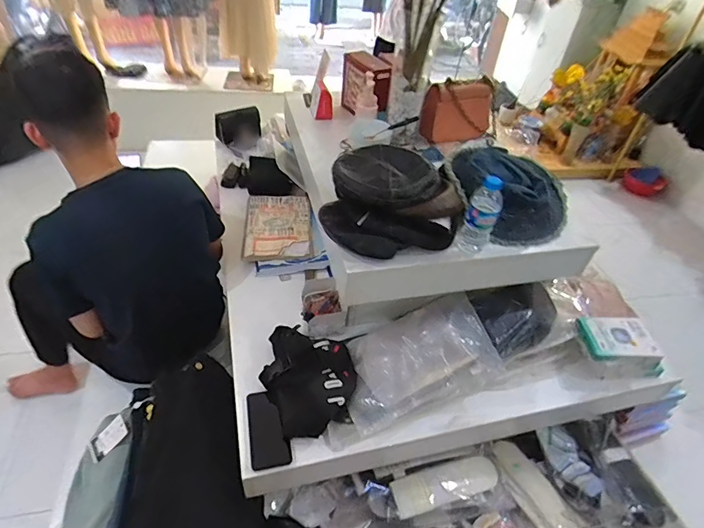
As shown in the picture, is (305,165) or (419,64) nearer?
(419,64)

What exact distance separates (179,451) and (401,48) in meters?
1.162

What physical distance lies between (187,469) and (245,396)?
0.616ft

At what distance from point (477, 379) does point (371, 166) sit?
53.0cm

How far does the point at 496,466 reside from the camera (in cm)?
110.1

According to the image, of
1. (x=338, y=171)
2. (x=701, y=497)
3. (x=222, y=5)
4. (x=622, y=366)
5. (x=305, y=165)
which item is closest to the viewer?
(x=338, y=171)

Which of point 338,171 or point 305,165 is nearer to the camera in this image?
point 338,171

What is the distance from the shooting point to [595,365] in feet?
3.489

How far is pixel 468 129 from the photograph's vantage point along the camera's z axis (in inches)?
51.65

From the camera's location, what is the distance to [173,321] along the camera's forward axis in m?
1.104

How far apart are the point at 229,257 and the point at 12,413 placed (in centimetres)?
95.6

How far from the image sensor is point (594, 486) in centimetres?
107.0

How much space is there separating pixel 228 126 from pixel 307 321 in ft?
3.334

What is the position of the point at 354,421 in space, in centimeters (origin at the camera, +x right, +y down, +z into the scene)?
(0.4, 32.3, 88.9)

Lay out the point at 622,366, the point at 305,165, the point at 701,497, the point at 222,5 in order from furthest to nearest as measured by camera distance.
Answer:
the point at 222,5 → the point at 701,497 → the point at 305,165 → the point at 622,366

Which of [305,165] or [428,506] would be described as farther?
[305,165]

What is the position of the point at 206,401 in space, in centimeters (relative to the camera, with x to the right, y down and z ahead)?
(-34.2, 32.2, 102.1)

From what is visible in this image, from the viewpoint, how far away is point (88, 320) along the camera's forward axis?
3.667ft

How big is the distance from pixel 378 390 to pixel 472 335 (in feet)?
0.824

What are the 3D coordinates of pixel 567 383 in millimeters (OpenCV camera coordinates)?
(525, 291, 1057)

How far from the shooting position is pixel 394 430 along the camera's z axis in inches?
36.42

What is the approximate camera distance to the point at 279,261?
1.246m

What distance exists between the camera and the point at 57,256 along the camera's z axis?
977 mm
